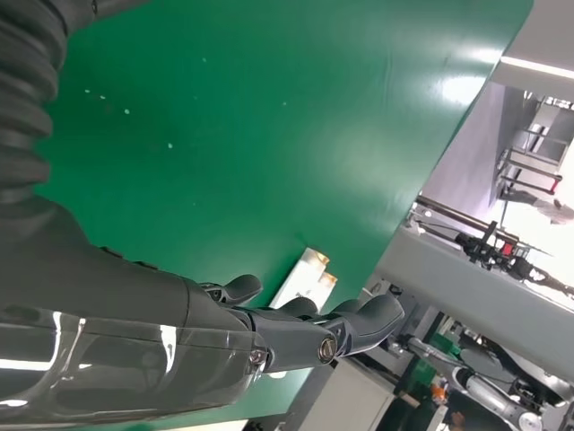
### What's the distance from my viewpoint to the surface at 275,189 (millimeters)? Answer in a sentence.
Looking through the camera, the surface at 275,189 is about 398 millimeters away.

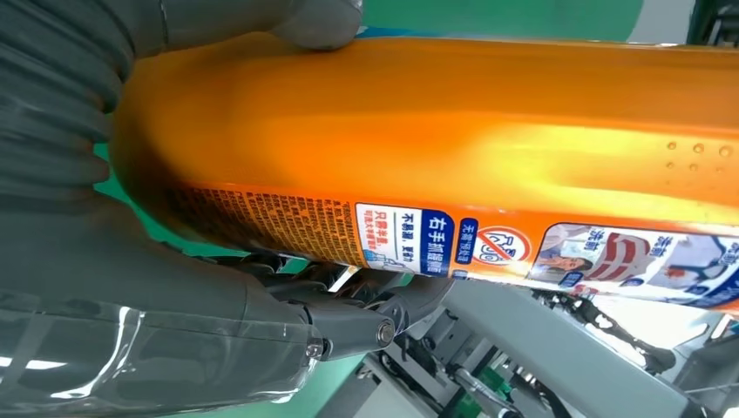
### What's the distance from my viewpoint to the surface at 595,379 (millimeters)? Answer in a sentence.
Looking through the camera, the surface at 595,379 is about 880 millimeters away.

